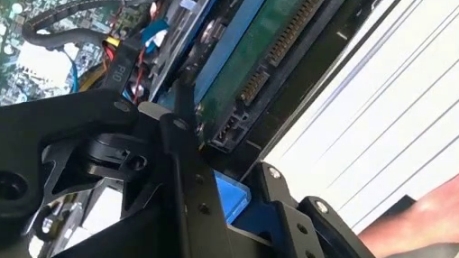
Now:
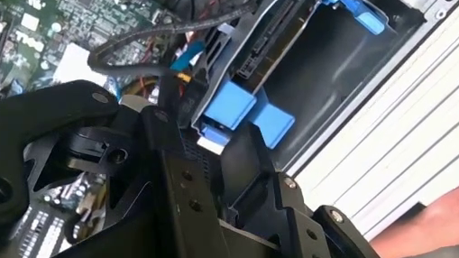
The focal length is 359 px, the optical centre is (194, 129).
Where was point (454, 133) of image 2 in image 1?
[442, 122]
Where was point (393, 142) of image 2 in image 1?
[378, 132]
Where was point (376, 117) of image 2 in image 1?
[360, 106]
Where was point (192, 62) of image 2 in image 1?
[157, 43]
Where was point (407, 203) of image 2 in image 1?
[394, 196]
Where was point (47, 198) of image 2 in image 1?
hidden
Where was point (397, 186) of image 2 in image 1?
[383, 178]
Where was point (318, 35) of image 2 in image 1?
hidden
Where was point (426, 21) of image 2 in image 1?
out of view
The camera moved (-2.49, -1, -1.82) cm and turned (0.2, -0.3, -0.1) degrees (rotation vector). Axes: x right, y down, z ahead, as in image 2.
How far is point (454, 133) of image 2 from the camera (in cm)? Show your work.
In image 1: (442, 122)
Lens distortion: small
With the camera's turn undone = (442, 122) rotated by (-0.2, 0.3, 0.1) degrees = (445, 124)
Disparity in x = 445 - 454 = -9 px, too small to triangulate
Depth ≈ 40.5 cm
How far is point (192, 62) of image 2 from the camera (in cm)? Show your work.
In image 1: (157, 43)
Lens distortion: small
With the camera's turn undone = (157, 43) rotated by (-0.2, 0.3, 0.1) degrees = (159, 44)
Disparity in x = 159 - 192 = -33 px
Pixels from centre = 159 - 194 = -35 px
Depth = (focal length · move right - pixels from centre · move ahead) / disparity = (359 · (-2.49) - (-35) · (-1.82)) / (-33) = (-893.91 - 63.7) / (-33) = -957.61 / (-33) = 29.0 cm
